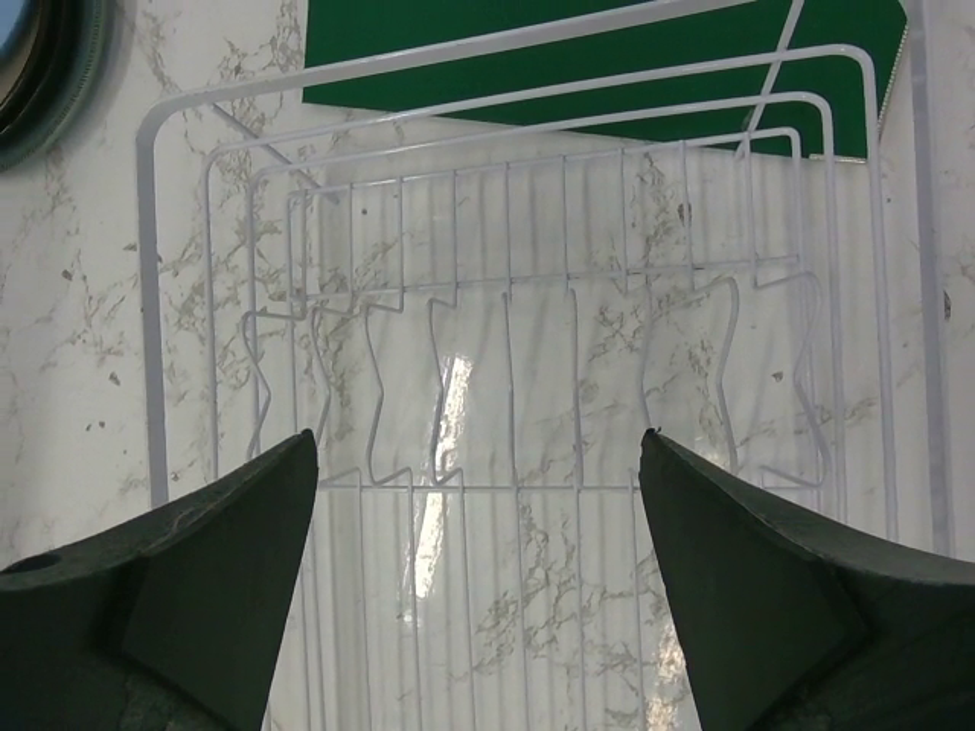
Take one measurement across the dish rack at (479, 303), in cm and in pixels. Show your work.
True span: about 36.7 cm
Edge pixels: (146, 388), (939, 352)
Apparent span = sqrt((939 - 146)^2 + (388 - 352)^2) = 794 px
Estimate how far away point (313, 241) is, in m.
0.370
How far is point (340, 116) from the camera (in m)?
0.366
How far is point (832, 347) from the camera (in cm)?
29.3
